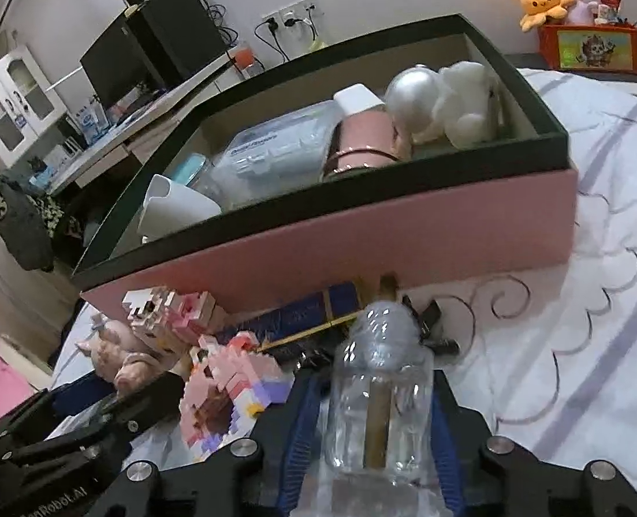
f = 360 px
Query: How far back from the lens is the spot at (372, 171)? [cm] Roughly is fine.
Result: Its depth is about 11 cm.
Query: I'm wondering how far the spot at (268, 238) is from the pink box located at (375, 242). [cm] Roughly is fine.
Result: Roughly 4 cm in a straight line.
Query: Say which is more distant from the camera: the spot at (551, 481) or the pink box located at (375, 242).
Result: The more distant is the pink box located at (375, 242).
